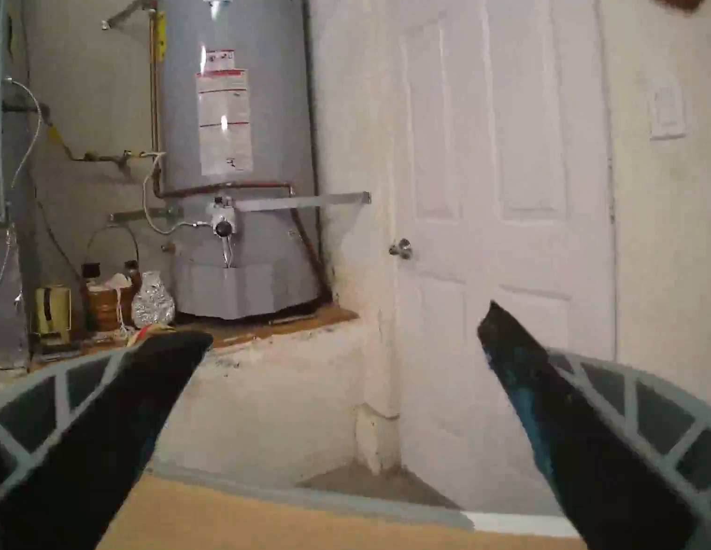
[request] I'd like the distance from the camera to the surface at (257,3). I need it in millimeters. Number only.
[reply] 1571
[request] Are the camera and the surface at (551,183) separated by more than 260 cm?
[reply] No
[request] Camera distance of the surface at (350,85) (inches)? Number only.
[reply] 66.0
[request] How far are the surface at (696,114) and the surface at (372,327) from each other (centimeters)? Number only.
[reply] 129.0
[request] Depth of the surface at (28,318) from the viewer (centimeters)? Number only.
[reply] 138.2
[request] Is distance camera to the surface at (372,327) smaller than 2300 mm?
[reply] Yes
